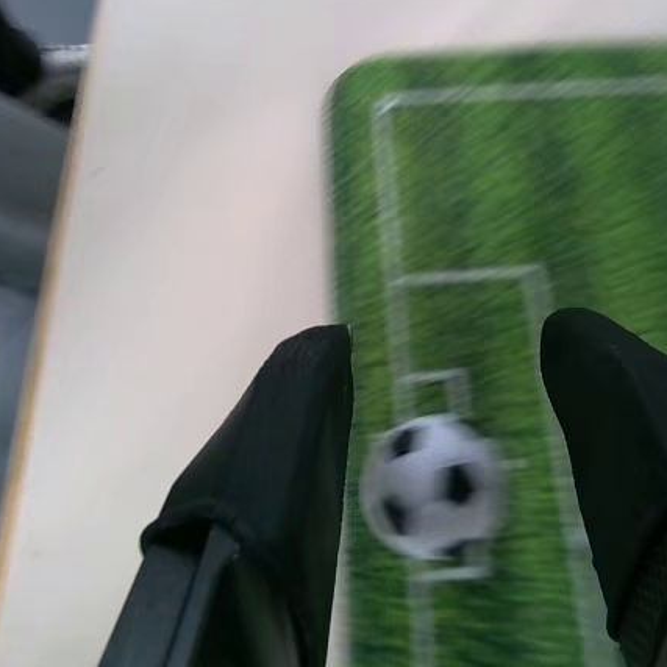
1. Guess how far the soccer ball at <431, 480> is from the lens. Answer in m.
0.111 m.
2. open gripper how much for the soccer ball at <431, 480>? Answer in m.
0.026 m.
